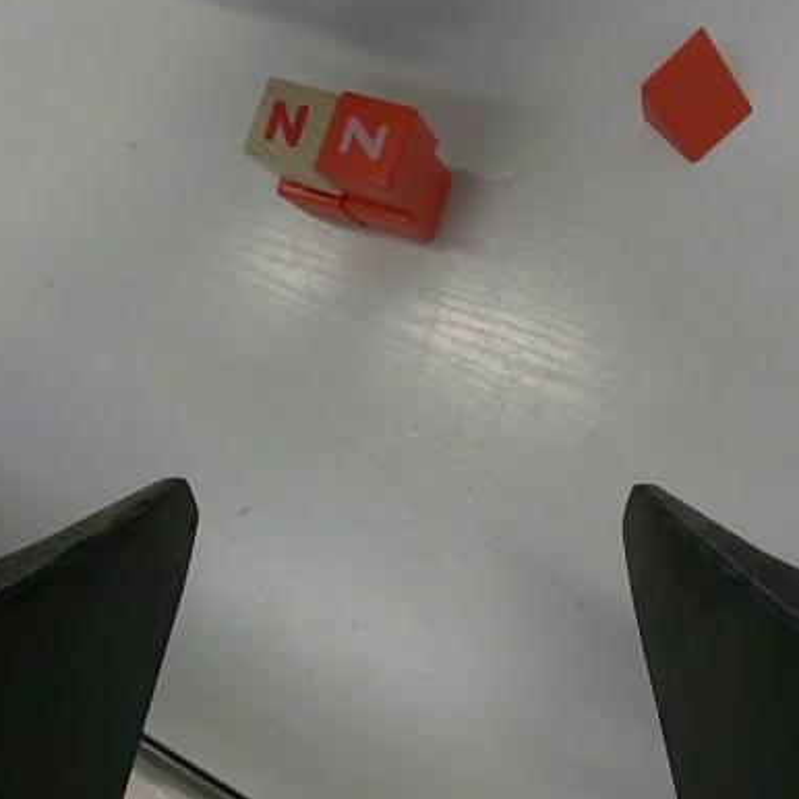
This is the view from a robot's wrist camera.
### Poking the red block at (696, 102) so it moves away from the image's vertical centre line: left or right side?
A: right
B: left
B

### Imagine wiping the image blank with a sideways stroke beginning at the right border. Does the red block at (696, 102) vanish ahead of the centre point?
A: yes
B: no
A

